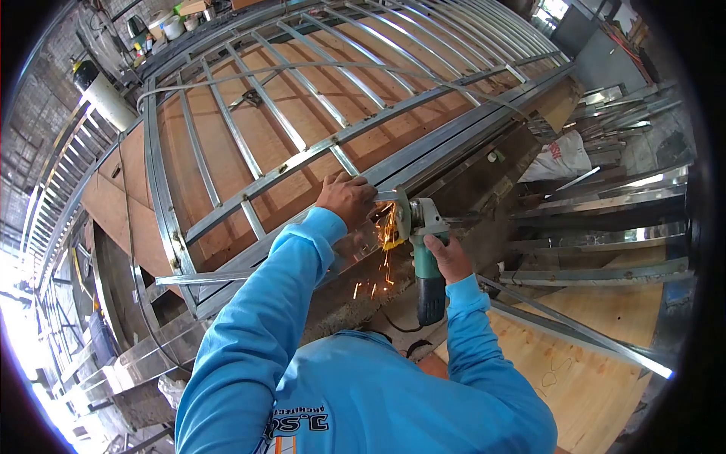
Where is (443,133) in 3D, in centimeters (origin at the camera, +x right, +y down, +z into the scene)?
(23.2, -20.8, 51.8)

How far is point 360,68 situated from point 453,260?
2.308 ft

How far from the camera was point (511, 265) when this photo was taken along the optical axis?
124.0cm

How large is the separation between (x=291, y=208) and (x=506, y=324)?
1.23 m

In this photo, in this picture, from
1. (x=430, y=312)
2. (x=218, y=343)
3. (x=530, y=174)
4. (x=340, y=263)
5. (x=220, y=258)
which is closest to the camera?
(x=218, y=343)

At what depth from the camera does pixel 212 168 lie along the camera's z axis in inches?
22.96

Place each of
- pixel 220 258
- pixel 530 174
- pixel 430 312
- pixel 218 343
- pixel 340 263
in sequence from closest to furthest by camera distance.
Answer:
1. pixel 218 343
2. pixel 430 312
3. pixel 220 258
4. pixel 340 263
5. pixel 530 174

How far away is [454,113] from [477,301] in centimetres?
59.7

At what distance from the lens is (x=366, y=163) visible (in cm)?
60.4

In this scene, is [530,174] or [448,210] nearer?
[448,210]

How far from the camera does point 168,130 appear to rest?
2.000 ft

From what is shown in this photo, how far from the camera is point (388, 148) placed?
24.16 inches

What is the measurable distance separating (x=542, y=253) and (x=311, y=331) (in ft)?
4.67

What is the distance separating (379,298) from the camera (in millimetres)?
576

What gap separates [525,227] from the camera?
1.30m

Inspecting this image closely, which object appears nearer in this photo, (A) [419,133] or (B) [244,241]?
(B) [244,241]

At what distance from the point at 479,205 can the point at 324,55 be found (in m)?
0.69

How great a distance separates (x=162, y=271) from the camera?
507 mm

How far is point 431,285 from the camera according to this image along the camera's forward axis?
0.42 metres

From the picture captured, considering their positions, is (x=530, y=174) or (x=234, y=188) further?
(x=530, y=174)

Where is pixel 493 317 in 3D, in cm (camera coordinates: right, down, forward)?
(81.4, 56.2, 105.1)

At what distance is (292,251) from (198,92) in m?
0.82

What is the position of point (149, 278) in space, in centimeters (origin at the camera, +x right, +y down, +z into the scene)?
(-61.5, 18.7, 49.7)
